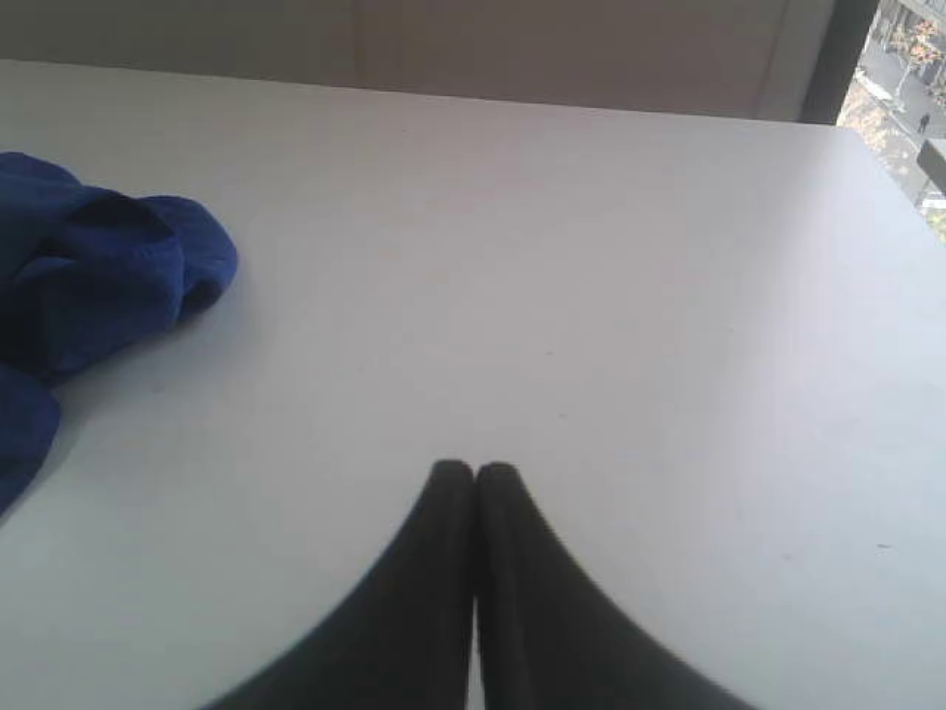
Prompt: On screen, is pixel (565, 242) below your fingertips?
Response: no

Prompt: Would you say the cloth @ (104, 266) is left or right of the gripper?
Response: left

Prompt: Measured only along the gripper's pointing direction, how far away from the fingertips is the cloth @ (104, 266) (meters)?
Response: 0.230

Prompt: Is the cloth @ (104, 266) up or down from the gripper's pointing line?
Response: down

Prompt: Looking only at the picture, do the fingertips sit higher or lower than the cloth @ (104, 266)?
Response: lower

